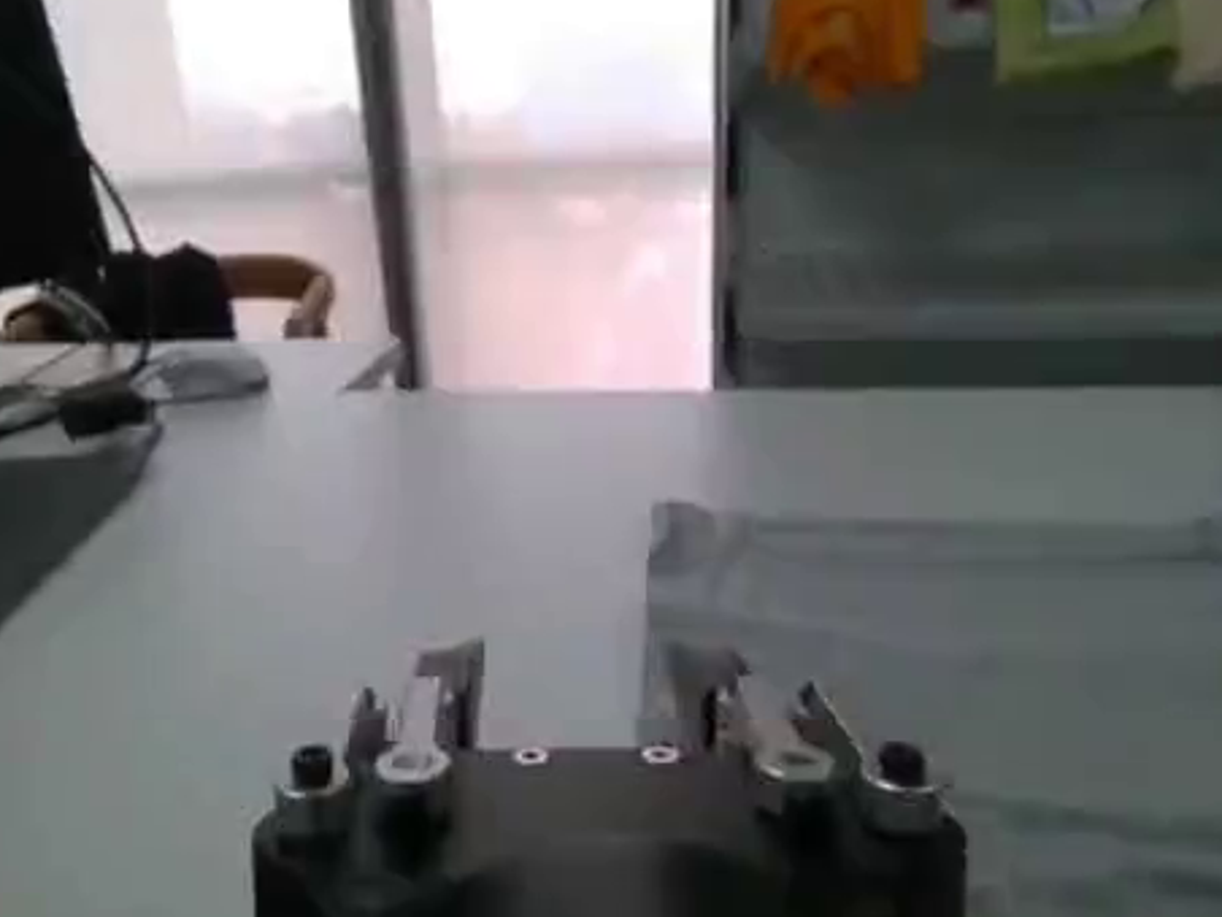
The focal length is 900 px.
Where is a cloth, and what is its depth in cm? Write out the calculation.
Position in the image: (850, 14)
Edge pixels: (771, 35), (925, 35)
Apparent span = 925 − 771 = 154 px
True span ≈ 18.2 cm
Depth = focal length × true span ÷ apparent span = 900 × 18.2 ÷ 154 = 106.4 cm
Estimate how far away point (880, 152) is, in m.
1.473
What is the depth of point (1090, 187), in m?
1.432
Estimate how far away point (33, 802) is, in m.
0.337
